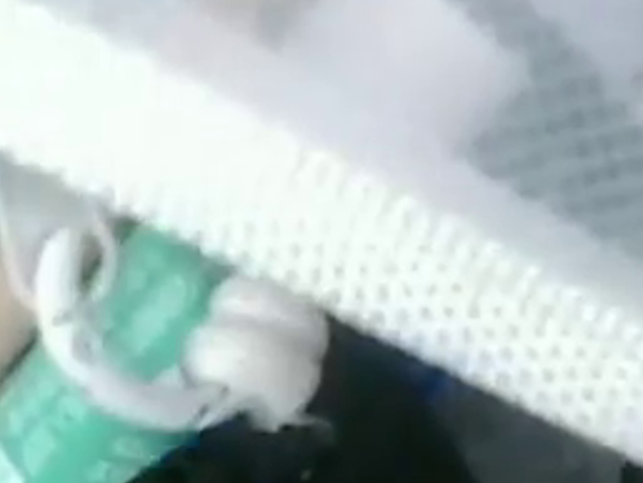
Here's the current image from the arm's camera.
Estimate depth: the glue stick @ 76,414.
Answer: 11.4 cm
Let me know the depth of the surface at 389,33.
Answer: 11.3 cm
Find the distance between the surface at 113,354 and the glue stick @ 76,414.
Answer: 0.8 cm
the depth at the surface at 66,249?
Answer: 11.1 cm
